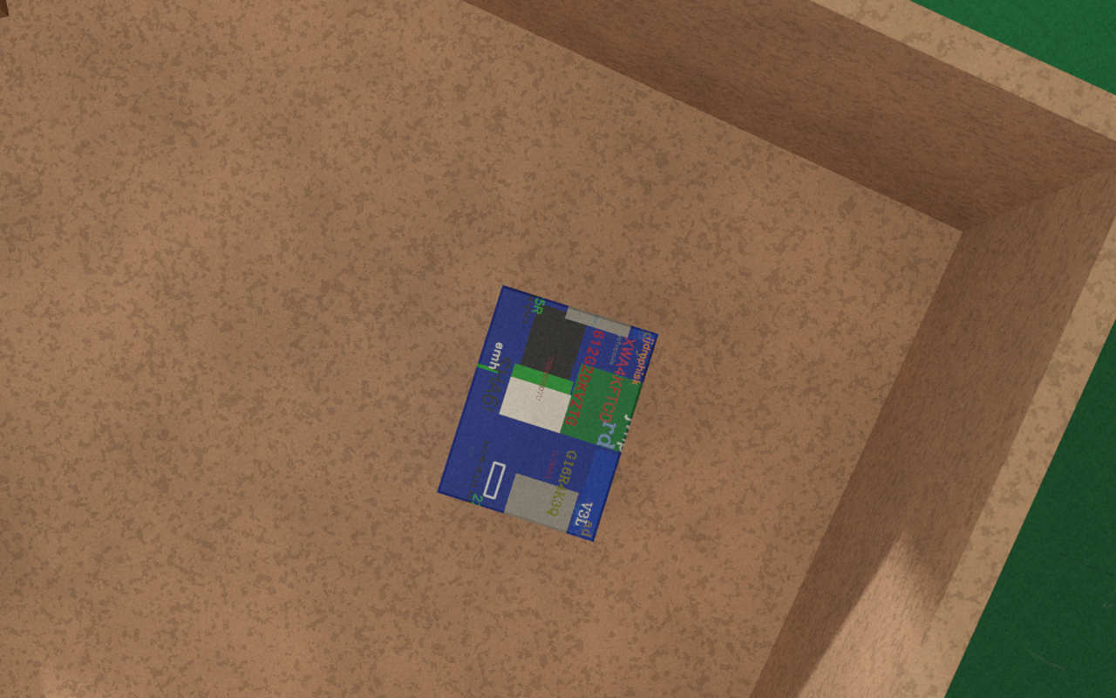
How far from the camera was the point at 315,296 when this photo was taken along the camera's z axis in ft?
1.770

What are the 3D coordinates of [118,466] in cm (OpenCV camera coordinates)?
(-14.7, 3.9, 53.7)

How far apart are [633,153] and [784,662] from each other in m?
0.174

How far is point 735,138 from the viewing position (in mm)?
541

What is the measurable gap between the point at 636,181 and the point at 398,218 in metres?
0.081

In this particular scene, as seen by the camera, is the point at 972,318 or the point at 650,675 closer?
the point at 972,318

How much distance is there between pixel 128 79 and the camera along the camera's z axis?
1.778 ft

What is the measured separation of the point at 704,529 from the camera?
1.761 ft

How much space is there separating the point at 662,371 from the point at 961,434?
138mm

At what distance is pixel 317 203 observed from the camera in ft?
1.773

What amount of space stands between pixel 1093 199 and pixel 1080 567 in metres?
0.184

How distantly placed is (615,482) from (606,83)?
0.134 m

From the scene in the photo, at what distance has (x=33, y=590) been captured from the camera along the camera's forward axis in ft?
1.758

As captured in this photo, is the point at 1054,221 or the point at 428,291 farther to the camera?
the point at 428,291

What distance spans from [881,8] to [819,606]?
0.197 m

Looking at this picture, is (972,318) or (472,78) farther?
(472,78)

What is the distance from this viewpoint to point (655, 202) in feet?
1.774

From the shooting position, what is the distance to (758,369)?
21.21 inches

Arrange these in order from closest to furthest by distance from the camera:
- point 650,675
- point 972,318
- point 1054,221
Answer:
point 1054,221 < point 972,318 < point 650,675

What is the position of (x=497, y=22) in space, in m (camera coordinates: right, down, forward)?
(-0.020, -0.110, 0.543)

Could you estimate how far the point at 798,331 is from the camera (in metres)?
0.539

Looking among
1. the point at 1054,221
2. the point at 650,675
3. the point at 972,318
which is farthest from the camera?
the point at 650,675

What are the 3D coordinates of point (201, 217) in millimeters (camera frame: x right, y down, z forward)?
(-119, -44, 540)
